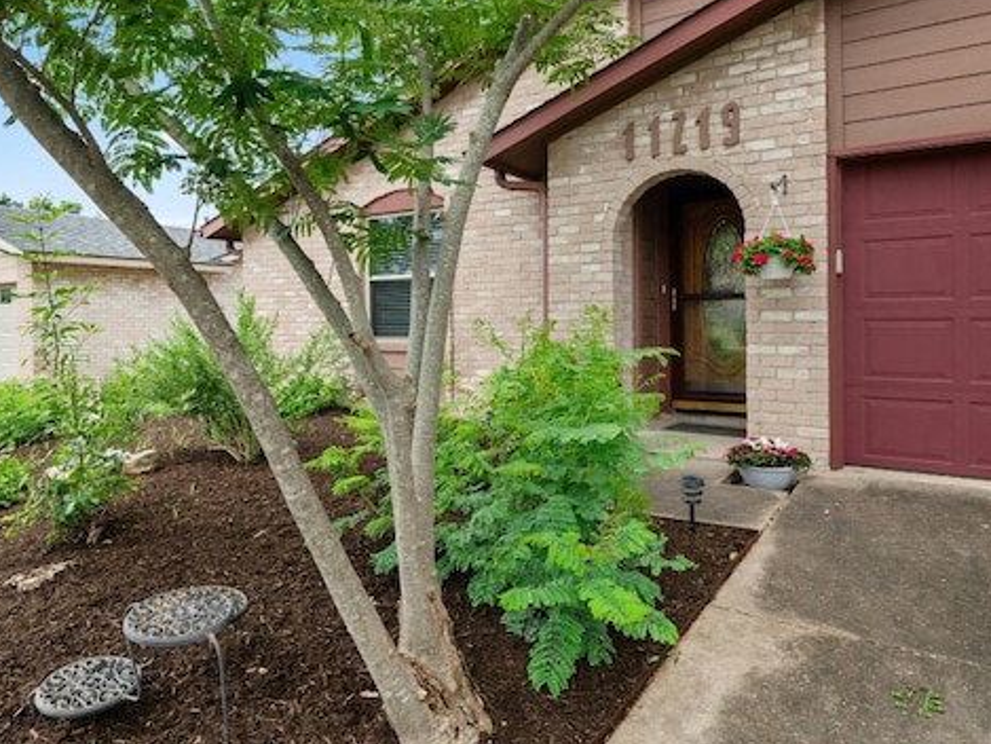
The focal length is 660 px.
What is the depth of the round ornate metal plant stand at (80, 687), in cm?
216.6
